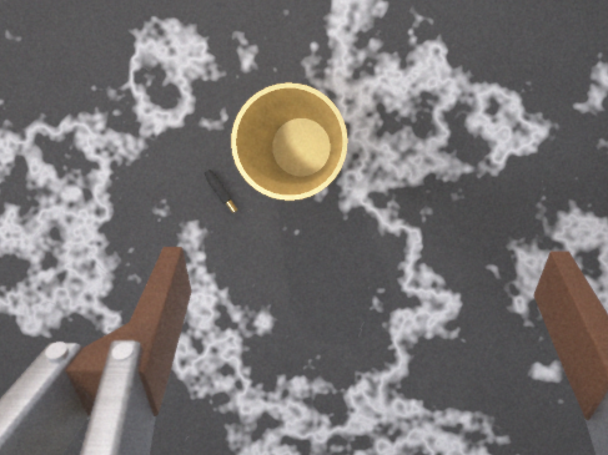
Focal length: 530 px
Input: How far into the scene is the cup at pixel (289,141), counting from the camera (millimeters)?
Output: 412mm
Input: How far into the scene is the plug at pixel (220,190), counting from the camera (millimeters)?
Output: 417mm
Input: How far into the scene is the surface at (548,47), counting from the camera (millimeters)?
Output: 391mm
